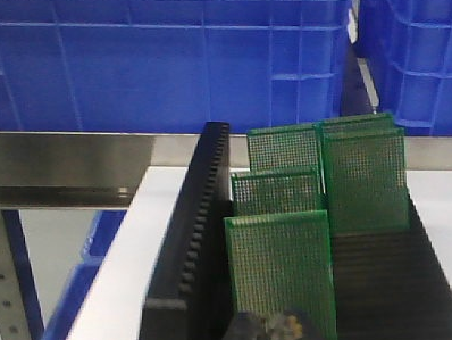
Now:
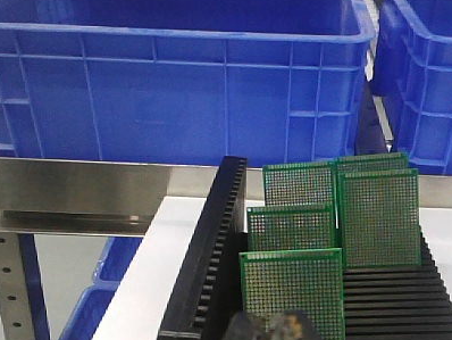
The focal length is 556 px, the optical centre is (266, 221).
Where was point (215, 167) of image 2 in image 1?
[197, 135]
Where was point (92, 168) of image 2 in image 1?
[72, 140]
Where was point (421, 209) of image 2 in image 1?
[409, 171]
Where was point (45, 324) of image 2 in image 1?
[36, 303]
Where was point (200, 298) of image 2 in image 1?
[185, 265]
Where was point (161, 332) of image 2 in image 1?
[147, 303]
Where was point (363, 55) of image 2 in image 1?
[345, 13]
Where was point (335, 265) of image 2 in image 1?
[322, 229]
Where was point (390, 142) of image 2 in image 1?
[376, 106]
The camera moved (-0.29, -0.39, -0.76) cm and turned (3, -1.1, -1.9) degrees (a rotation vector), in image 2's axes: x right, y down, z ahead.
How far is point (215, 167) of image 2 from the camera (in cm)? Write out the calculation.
In image 1: (197, 135)
Lens distortion: small
Corrected for the turn = (197, 135) rotated by (-3, 1.1, 1.9) degrees = (211, 163)
Shift in x = 211 - 215 = -4 px, too small to triangulate
Depth by eye: about 60.9 cm
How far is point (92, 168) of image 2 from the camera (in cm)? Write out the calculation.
In image 1: (72, 140)
Lens distortion: small
Corrected for the turn = (72, 140) rotated by (-3, 1.1, 1.9) degrees = (87, 164)
Shift in x = 87 - 92 = -5 px, too small to triangulate
Depth by eye: about 61.2 cm
